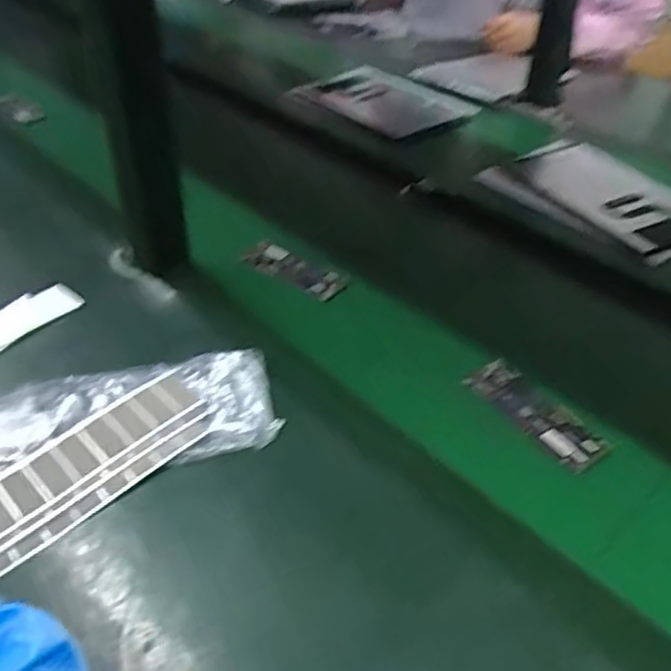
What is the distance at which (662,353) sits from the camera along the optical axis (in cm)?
72.0

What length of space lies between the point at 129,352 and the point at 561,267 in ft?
1.649

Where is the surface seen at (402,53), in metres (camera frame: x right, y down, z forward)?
(0.162, -0.686, 1.538)

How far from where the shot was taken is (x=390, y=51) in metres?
1.545

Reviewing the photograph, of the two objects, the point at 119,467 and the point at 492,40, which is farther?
the point at 492,40

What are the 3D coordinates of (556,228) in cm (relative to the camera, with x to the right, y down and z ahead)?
(26.4, -12.8, 75.5)

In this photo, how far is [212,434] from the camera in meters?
0.488

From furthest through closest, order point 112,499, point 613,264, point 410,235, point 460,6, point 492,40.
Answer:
point 460,6, point 492,40, point 410,235, point 613,264, point 112,499

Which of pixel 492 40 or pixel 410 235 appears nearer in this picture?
pixel 410 235

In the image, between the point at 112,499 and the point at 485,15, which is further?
the point at 485,15

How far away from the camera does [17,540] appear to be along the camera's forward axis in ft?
1.406

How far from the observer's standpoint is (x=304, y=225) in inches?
56.96

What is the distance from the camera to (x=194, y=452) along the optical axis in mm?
480

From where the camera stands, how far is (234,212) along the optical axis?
0.815m

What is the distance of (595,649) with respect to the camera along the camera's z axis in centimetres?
36.9

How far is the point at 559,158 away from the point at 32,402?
728mm

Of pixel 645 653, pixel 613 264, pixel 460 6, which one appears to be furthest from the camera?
pixel 460 6

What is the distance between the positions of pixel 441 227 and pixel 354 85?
441 millimetres

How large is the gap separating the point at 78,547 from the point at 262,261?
35.3 centimetres

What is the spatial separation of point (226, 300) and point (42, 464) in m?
0.235

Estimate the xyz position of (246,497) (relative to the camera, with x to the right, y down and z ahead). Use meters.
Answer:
(-0.066, 0.120, 0.468)

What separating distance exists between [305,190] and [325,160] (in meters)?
0.098

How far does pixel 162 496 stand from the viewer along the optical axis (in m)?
0.463
